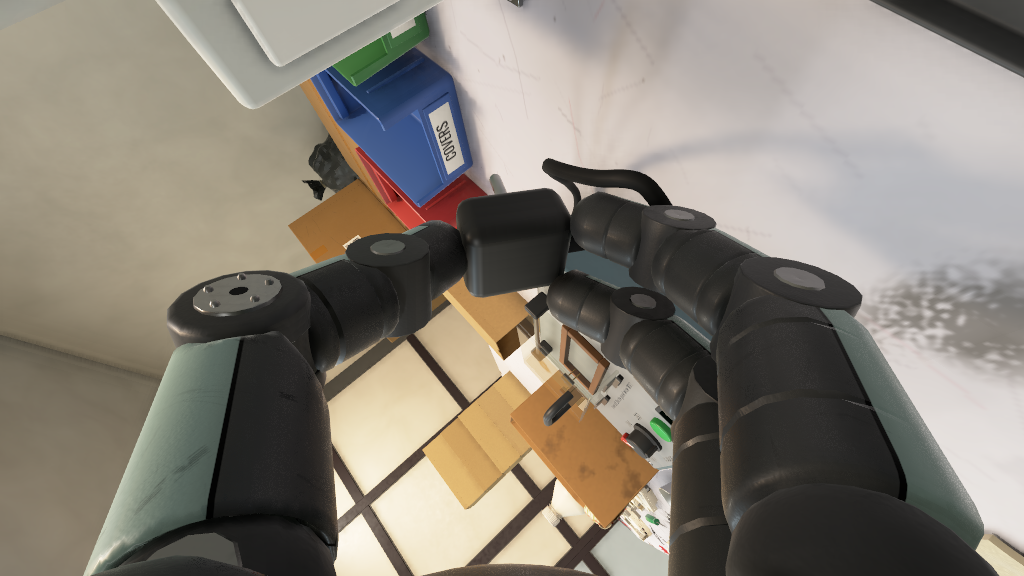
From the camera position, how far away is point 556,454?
0.601 metres

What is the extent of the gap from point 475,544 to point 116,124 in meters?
3.291

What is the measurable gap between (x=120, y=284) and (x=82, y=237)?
15.84 inches

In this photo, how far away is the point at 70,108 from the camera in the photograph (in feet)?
6.188

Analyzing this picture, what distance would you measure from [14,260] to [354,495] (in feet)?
7.998

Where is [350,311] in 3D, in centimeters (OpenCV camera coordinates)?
(-4.0, 0.6, 10.4)

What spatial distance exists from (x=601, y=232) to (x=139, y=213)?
312.7 centimetres

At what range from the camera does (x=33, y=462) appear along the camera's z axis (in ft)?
6.459

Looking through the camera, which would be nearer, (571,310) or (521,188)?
(571,310)

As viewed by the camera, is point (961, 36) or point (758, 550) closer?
point (758, 550)

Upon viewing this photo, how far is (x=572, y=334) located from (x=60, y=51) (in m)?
2.616

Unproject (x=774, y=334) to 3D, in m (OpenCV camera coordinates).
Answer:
(0.045, 0.008, 0.072)

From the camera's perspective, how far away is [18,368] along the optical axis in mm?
2252

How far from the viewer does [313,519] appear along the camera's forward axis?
0.057m

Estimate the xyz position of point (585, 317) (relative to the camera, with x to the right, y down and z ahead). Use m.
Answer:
(0.026, 0.010, 0.144)

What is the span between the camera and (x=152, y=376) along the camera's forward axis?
10.435ft

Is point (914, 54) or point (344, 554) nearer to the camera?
point (914, 54)

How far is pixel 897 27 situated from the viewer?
131mm

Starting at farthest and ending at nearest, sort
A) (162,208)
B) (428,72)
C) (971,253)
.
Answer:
(162,208)
(428,72)
(971,253)

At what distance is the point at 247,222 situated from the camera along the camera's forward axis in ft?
9.351

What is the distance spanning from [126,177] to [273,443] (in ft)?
9.864

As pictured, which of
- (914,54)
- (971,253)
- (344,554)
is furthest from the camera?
(344,554)

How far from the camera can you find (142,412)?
2825mm
